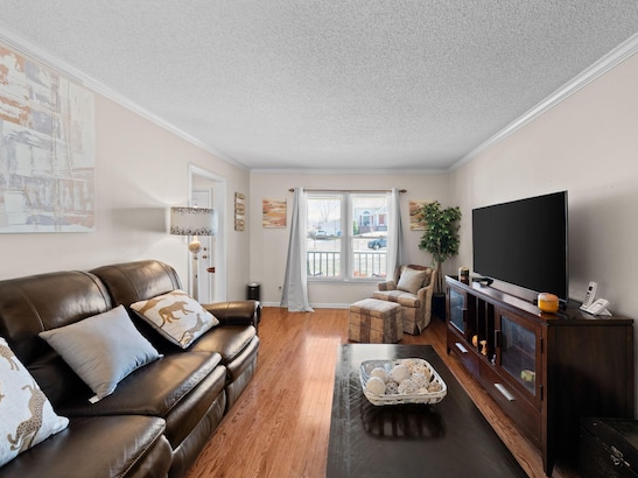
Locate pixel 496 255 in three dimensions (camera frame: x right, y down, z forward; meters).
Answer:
(1.59, 0.15, 2.70)

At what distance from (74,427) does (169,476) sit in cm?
52

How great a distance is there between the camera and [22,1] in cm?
159

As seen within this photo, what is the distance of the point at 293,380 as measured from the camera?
2.84 meters

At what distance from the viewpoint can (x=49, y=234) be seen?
2.13m

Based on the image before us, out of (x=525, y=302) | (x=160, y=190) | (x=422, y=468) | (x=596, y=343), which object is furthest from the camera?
(x=160, y=190)

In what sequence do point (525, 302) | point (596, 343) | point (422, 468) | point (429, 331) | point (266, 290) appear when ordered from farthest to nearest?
point (266, 290) > point (429, 331) > point (525, 302) > point (596, 343) > point (422, 468)

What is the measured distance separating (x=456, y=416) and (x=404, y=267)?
3474mm

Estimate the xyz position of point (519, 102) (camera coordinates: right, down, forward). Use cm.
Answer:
(167, -114, 250)

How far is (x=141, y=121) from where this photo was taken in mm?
2931

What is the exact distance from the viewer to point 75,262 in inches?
90.7

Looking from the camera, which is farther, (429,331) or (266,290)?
(266,290)

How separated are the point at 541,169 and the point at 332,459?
271 cm

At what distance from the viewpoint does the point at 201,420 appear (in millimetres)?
1874

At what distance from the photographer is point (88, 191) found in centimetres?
238

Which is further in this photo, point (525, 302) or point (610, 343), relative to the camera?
point (525, 302)

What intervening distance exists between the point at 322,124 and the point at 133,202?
188 cm

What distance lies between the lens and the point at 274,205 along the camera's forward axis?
5481 mm

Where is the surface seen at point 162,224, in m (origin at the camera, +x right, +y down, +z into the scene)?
(-1.55, -0.15, 3.23)

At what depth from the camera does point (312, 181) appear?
5.39 metres

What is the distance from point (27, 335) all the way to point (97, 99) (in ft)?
5.72

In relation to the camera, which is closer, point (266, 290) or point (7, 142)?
point (7, 142)

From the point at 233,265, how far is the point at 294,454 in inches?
130
